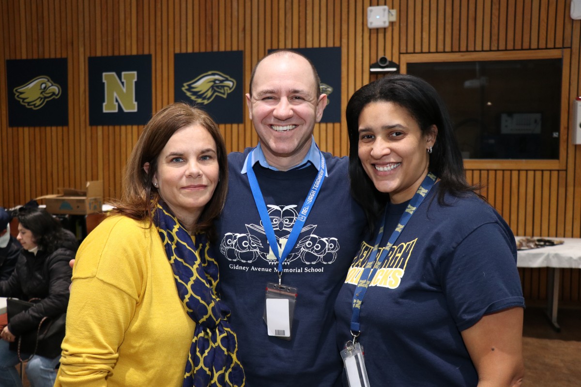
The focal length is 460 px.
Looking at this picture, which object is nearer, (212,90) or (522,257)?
(522,257)

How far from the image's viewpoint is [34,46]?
7.33 meters

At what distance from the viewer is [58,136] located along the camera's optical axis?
7371mm

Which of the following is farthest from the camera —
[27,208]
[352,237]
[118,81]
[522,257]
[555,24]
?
[118,81]

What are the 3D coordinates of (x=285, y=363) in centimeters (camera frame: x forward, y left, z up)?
(171, 2, -63)

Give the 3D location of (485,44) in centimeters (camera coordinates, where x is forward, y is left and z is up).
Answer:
(606, -254, 194)

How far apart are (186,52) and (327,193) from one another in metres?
5.55

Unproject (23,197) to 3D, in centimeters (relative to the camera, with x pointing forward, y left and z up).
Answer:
(758, 436, -6)

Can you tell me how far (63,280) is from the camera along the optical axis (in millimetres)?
3316

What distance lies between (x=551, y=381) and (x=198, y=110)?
150 inches

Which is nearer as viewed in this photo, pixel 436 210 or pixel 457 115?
pixel 436 210

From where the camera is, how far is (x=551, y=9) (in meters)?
5.90

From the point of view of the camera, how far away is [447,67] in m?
6.15

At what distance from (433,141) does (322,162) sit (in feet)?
1.72

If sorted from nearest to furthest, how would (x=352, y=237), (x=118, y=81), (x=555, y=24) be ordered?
(x=352, y=237)
(x=555, y=24)
(x=118, y=81)

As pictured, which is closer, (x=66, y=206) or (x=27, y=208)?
(x=27, y=208)

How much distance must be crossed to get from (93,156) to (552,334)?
6.66m

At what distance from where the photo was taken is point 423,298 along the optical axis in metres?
1.44

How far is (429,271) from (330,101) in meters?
5.22

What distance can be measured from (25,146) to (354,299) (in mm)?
7558

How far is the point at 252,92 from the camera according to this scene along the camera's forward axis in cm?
204

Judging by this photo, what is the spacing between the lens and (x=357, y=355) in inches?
59.6

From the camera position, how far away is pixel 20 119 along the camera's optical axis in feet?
24.6
